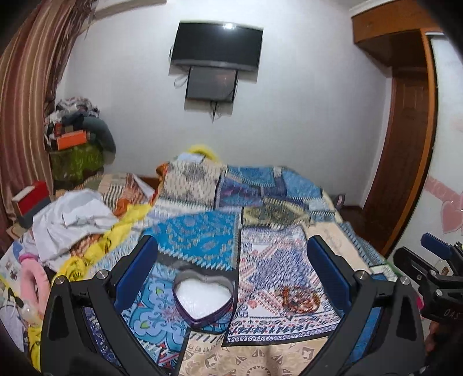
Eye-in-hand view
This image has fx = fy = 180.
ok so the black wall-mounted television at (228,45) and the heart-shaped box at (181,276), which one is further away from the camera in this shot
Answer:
the black wall-mounted television
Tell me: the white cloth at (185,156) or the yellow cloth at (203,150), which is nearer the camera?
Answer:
the white cloth
